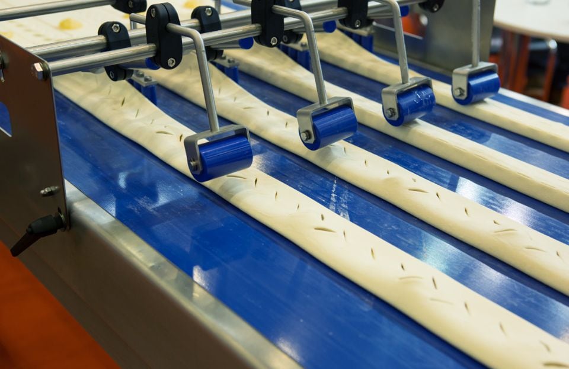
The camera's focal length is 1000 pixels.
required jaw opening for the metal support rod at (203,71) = 0.4 inches
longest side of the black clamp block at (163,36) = 3.0 inches
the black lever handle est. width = 0.8 inches
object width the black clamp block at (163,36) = 1.5 inches
